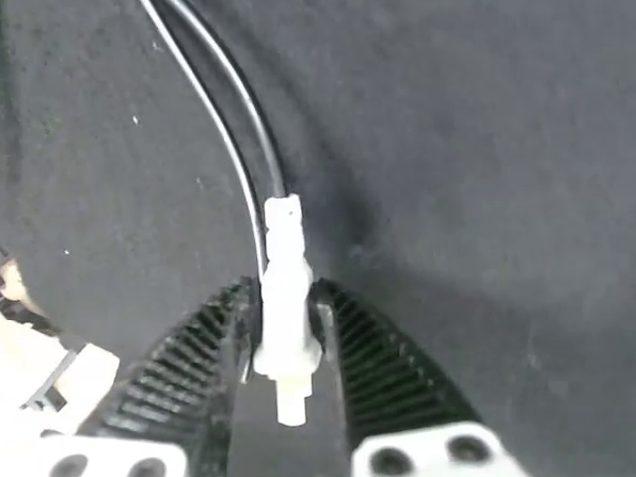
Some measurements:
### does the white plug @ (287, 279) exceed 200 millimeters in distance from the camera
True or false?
False

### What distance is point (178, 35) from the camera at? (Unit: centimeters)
Roughly 11.9 centimeters

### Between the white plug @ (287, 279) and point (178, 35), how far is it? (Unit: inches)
Roughly 2.6 inches

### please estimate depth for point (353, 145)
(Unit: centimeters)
Roughly 11.8 centimeters

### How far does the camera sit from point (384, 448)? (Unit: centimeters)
Roughly 7.7 centimeters

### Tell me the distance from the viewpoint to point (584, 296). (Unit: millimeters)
Roughly 124 millimeters

